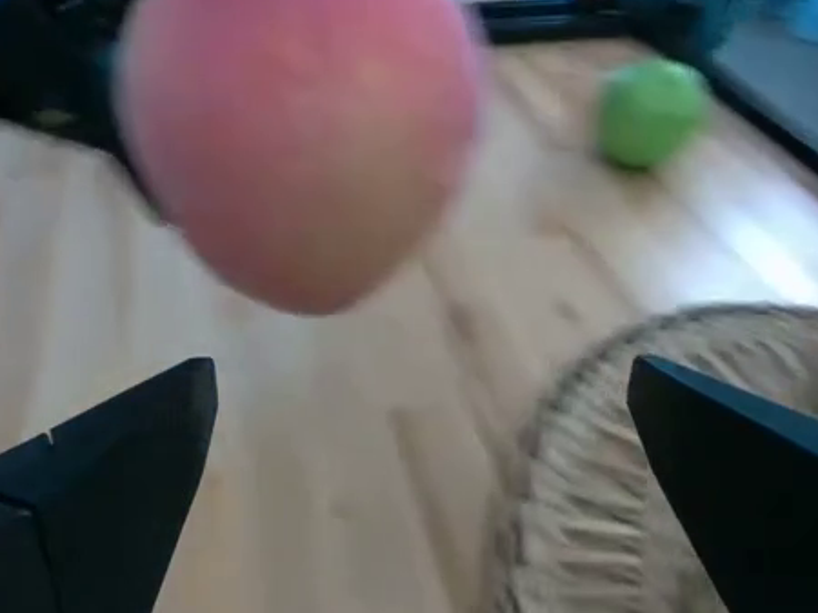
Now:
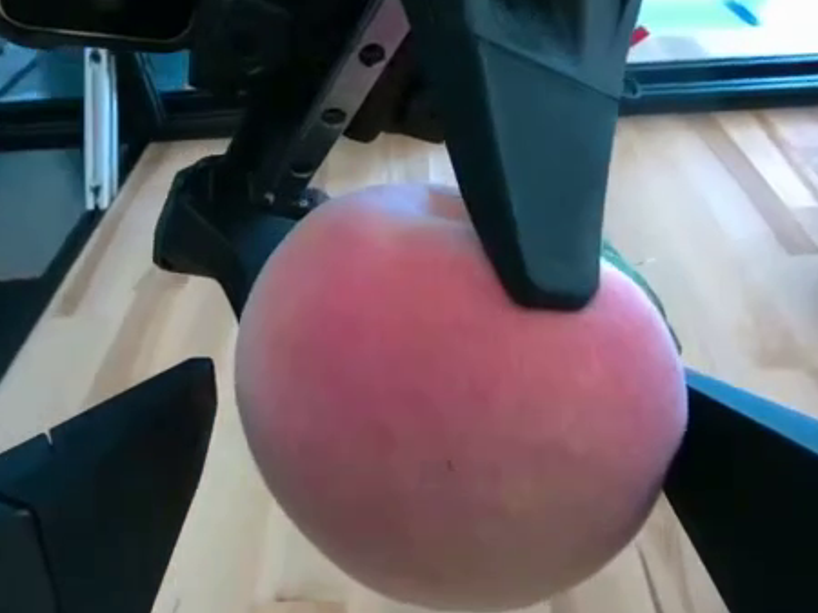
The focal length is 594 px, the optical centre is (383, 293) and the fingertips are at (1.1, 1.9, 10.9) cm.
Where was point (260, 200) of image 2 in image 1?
[96, 24]
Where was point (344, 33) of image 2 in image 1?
out of view
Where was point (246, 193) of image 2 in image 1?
[82, 21]
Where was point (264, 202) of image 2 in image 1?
[99, 25]
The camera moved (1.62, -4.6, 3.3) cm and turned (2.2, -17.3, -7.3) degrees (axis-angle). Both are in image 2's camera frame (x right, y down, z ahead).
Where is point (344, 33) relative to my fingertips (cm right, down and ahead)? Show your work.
Same point in image 1: out of view, so can't triangulate
Depth by eye: about 13.3 cm
Right of the camera = (x - centre x) * depth / focal length = (344 - 383) * 13.3 / 594 = -0.9 cm
Down from the camera = (y - centre y) * depth / focal length = (33 - 293) * 13.3 / 594 = -5.8 cm
From the fingertips = (right, down, depth) - fingertips = (-0.9, -5.8, 13.3) - (1.1, 1.9, 10.9) = (-2.0, -7.7, 2.4) cm
Between the fingers? no
